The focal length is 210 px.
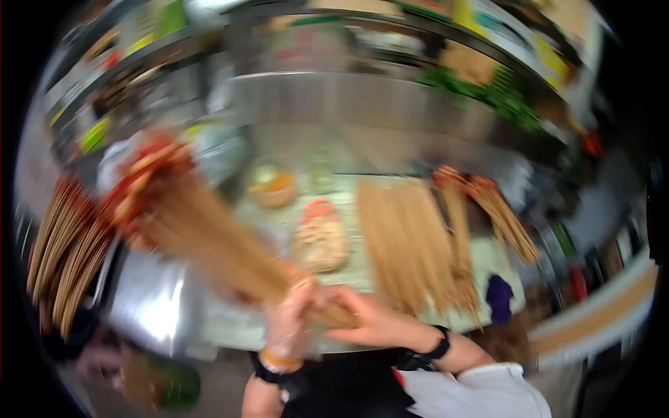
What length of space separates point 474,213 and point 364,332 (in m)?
0.61

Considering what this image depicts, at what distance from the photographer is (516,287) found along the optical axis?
45.7cm

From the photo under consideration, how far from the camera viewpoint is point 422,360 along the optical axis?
0.884 feet

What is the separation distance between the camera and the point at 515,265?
0.51m

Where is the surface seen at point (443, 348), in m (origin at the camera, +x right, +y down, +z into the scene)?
(0.164, 0.215, 0.253)

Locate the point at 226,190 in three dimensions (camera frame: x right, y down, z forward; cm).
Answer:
(-29.4, -5.5, 50.6)

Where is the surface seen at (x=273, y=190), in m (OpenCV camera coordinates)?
(-0.188, -0.059, 0.592)

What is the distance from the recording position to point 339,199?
0.65m

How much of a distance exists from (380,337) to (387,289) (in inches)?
9.24

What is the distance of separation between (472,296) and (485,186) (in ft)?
1.42

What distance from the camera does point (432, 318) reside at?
43.5 cm

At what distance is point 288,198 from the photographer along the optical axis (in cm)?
61.5

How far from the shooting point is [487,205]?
62.2cm

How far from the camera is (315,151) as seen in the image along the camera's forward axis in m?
0.62

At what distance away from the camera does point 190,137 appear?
44.0cm

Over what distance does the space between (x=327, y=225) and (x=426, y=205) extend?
0.32 meters

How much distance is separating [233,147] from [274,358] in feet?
1.60
